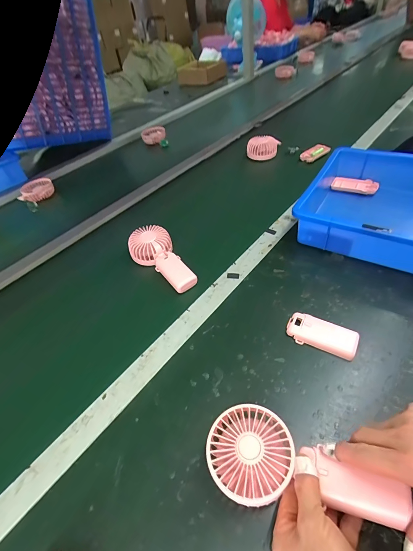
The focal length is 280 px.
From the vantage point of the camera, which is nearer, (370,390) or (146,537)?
(146,537)

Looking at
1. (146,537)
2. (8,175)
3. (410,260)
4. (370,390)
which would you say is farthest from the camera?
(8,175)

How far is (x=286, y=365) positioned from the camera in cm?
39.0

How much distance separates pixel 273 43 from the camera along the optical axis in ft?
5.580

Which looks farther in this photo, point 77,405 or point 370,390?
point 77,405

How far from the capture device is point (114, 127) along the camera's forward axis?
4.246 ft

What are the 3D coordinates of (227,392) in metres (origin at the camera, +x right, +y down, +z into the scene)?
(0.027, 0.154, 0.372)

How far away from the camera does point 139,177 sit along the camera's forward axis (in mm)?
1093

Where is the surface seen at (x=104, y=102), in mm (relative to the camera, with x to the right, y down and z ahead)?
(-364, -613, 1005)

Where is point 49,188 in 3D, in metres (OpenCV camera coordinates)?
(-0.467, -0.260, 0.843)

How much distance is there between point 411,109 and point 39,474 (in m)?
1.586

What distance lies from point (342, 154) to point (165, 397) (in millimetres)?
642

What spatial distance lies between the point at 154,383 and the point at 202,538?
172 millimetres

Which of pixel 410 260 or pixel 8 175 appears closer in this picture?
pixel 410 260

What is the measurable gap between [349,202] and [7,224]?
0.937 meters

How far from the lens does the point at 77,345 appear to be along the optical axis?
23.62 inches

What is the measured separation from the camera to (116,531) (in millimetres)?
290

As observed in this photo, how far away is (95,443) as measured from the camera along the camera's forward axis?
1.147 feet

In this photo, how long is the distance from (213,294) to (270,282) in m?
0.102

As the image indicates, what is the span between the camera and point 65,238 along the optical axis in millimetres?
746

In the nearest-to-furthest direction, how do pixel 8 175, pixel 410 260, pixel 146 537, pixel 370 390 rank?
pixel 146 537 → pixel 370 390 → pixel 410 260 → pixel 8 175

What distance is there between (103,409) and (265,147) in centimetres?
79.6

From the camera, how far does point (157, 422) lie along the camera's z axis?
359 mm
